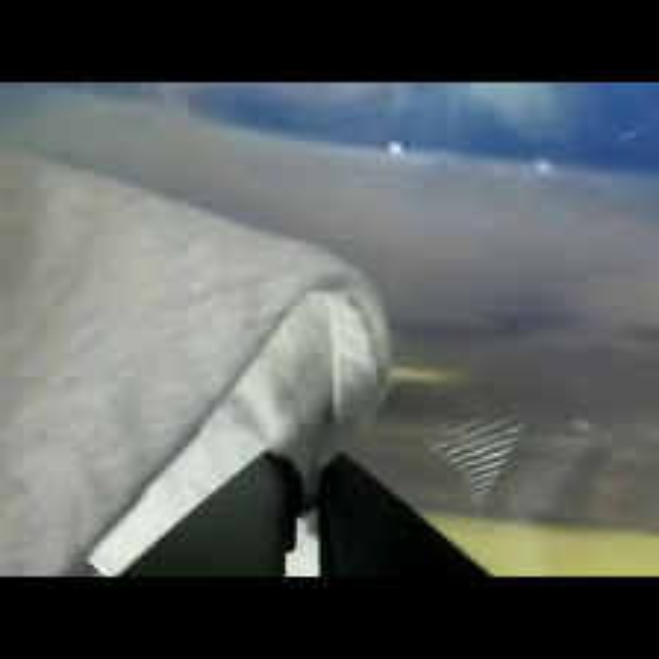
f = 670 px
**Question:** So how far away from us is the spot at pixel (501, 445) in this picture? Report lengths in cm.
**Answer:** ~15.9 centimeters

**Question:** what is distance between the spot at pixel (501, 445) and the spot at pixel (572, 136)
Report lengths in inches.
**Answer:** ~2.9 inches

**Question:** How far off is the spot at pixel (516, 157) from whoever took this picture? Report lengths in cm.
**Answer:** ~11.7 centimeters

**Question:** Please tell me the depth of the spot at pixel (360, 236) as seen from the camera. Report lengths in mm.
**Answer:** ~144 millimeters

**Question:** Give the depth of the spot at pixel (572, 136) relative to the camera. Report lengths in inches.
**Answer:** ~4.4 inches

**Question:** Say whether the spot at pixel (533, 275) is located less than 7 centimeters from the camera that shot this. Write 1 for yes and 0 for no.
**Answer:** 0

